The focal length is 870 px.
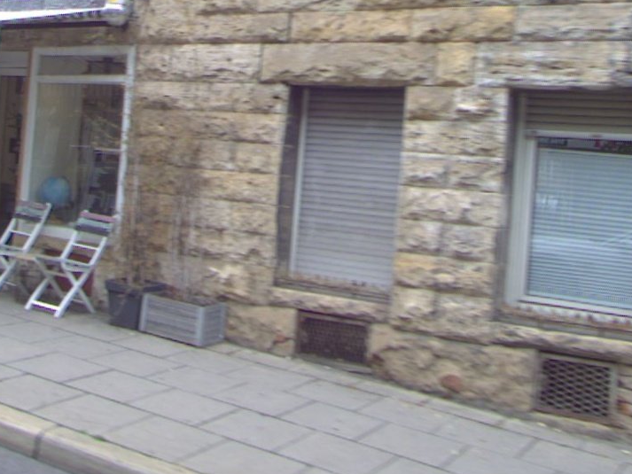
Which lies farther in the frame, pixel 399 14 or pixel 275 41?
pixel 275 41

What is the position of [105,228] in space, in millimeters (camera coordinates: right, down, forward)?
(-1828, -74, 7475)

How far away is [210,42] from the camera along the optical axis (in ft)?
23.1

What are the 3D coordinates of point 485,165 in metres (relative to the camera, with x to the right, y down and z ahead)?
(1.15, -0.47, 6.03)

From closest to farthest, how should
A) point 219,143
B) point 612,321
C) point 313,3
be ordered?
point 612,321, point 313,3, point 219,143

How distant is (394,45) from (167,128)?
6.81ft

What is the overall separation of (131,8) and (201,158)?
1.40 meters

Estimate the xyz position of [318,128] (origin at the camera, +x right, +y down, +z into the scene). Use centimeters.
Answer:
(2, -84, 701)

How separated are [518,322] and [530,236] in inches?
24.3

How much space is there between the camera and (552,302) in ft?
20.5

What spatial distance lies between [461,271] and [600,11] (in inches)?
73.7

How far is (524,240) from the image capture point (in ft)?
20.7

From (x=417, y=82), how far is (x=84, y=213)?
11.0 ft

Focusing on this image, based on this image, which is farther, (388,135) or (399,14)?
(388,135)

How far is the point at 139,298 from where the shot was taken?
6792 mm

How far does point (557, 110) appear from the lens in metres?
6.14

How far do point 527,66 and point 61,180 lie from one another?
4.70 meters

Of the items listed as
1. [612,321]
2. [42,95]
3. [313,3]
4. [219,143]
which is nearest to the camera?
[612,321]

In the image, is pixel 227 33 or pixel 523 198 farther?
pixel 227 33

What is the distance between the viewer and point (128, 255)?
7125mm

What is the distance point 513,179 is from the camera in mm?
6189

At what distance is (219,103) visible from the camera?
7.00 meters

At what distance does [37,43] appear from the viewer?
7.94 meters
